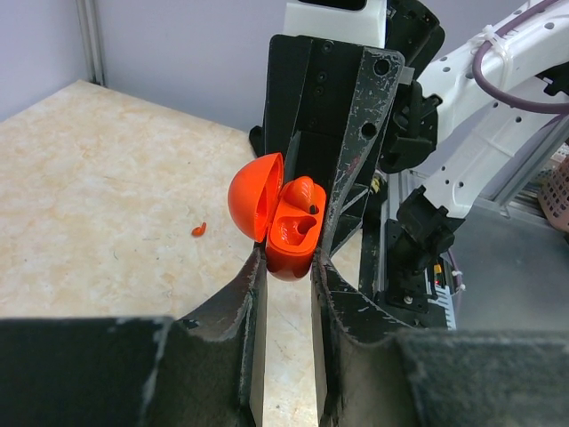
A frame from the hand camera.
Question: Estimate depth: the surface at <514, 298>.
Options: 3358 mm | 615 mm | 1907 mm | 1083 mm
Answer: 615 mm

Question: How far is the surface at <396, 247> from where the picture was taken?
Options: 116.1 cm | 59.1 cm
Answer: 59.1 cm

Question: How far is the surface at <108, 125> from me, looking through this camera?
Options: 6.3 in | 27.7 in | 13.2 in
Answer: 27.7 in

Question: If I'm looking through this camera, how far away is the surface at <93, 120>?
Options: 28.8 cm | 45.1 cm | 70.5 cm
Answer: 70.5 cm

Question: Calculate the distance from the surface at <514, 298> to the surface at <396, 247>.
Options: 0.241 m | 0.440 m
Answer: 0.241 m

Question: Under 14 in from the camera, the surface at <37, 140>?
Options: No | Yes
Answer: No

